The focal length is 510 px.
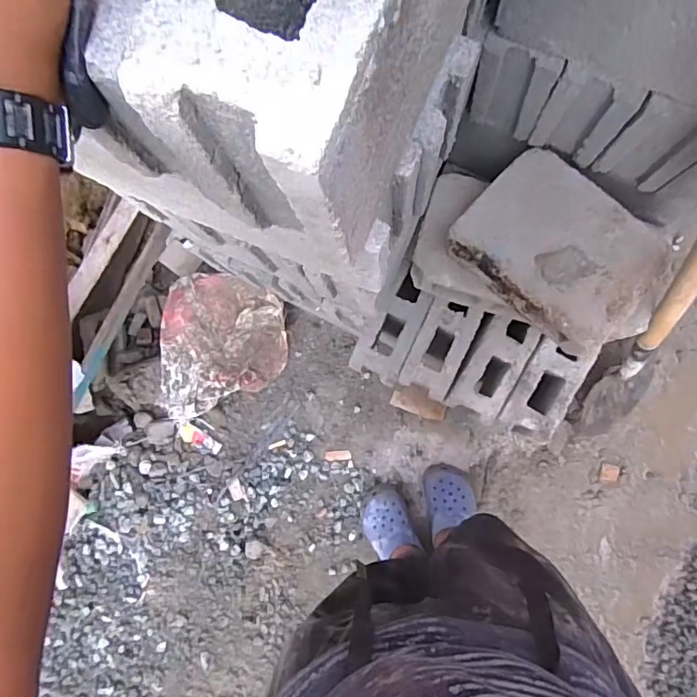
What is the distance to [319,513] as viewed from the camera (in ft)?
4.283

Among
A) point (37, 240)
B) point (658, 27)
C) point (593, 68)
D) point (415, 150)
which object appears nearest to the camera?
point (37, 240)

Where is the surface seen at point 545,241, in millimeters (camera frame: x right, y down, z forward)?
(285, -154, 741)

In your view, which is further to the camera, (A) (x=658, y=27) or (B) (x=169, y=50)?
(A) (x=658, y=27)

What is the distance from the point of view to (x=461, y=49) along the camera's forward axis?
0.409m

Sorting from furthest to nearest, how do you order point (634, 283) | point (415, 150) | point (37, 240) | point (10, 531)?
point (634, 283) > point (415, 150) > point (37, 240) > point (10, 531)

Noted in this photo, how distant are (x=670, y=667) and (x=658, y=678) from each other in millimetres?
40

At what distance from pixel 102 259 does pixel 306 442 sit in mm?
645

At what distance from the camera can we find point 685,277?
2.250 ft

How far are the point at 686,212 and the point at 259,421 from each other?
995 millimetres

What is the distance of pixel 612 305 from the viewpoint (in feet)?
2.402

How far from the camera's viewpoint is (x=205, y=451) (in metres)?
1.280

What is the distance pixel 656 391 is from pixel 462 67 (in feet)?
3.791

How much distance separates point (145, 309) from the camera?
131.1 cm

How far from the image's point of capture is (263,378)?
1315 mm

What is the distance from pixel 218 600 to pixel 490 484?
2.442 ft

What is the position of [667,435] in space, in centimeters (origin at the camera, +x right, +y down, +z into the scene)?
(80.6, 21.9, 129.5)

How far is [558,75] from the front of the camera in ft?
1.973

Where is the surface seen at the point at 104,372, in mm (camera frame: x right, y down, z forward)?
(-594, 59, 1248)

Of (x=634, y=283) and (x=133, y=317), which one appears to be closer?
(x=634, y=283)

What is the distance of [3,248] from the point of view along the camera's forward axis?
20.0cm

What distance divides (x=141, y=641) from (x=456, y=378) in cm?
104.4

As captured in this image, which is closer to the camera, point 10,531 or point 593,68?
point 10,531
